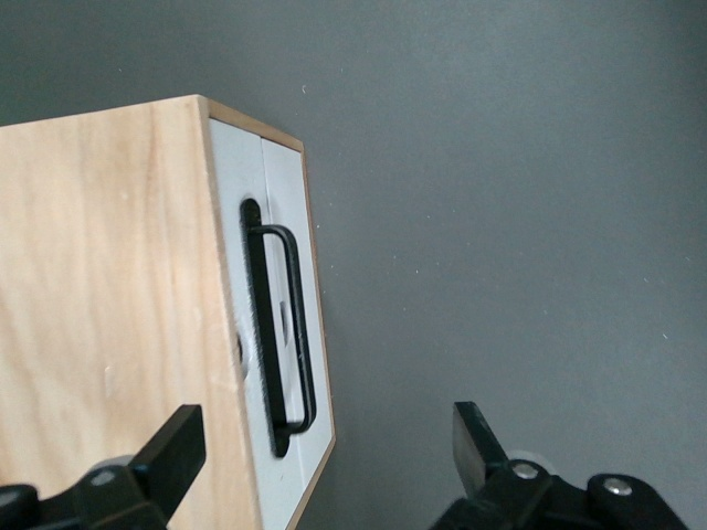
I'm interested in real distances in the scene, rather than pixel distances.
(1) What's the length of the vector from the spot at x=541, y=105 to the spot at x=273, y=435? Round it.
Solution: 39 cm.
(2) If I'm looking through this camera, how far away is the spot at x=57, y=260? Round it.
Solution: 31 cm.
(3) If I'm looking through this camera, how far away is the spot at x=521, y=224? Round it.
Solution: 44 cm.
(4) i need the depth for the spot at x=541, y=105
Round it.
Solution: 42 cm.
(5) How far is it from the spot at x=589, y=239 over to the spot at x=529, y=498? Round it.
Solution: 40 cm.
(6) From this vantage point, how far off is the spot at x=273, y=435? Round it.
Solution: 33 cm.
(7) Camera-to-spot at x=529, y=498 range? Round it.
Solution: 9 cm.
